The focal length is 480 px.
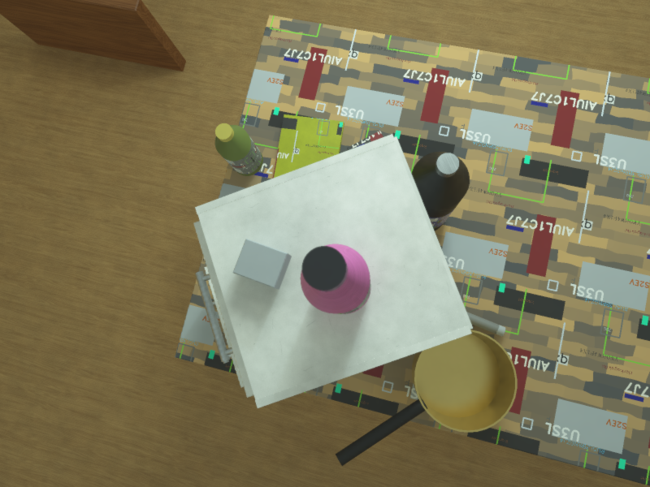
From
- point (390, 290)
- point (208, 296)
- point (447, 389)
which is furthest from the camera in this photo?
point (447, 389)

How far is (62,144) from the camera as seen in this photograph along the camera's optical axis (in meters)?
1.90

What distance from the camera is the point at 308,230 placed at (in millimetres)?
565

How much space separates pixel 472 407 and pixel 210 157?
1328 mm

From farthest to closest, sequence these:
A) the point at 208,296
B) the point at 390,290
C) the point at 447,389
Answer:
the point at 447,389
the point at 208,296
the point at 390,290

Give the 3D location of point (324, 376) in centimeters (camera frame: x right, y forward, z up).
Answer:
(0.0, 53.8, -14.8)

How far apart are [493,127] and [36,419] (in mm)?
1809

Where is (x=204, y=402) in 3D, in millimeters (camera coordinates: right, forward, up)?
(-423, 1697, -560)

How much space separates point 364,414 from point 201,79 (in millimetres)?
1382

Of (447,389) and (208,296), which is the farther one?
(447,389)

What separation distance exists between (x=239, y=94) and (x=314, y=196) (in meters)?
1.42

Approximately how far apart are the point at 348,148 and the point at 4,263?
1.59m

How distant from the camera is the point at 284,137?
1.00m

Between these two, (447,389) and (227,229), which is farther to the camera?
(447,389)

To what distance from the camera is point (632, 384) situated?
87.9 cm

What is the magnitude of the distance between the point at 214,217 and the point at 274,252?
9.6cm

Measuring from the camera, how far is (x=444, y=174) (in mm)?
657

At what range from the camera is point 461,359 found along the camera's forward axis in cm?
91.1

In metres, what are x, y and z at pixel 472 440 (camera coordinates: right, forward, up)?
(0.485, 1.592, -0.649)

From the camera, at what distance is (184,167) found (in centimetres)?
183.4

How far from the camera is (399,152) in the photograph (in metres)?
0.57

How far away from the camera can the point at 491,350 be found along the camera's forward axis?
0.91m

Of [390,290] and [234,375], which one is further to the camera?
[234,375]
